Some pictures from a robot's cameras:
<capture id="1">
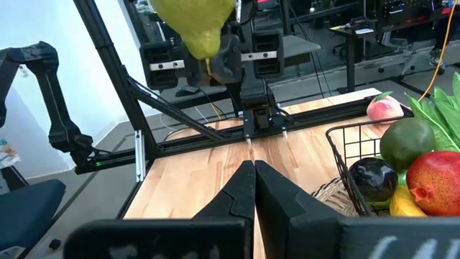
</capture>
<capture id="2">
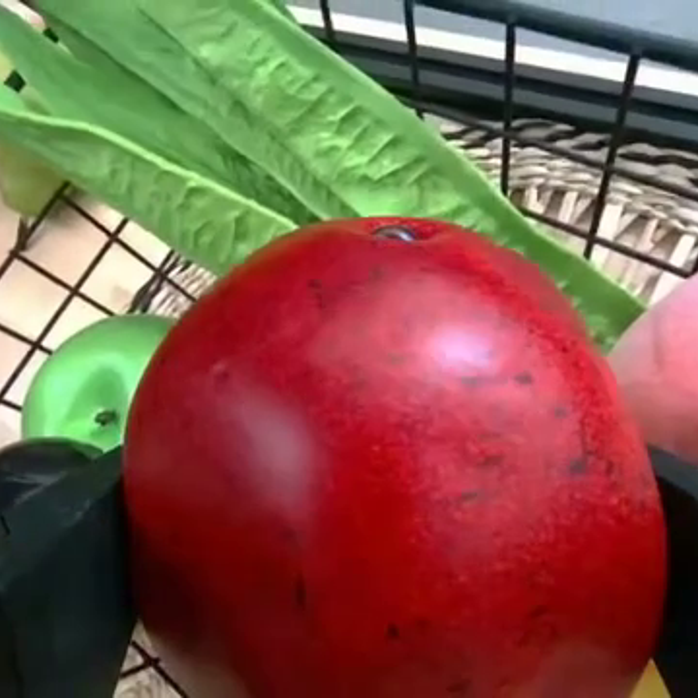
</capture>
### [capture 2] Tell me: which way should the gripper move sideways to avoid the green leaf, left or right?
Right.

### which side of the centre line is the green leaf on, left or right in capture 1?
Right.

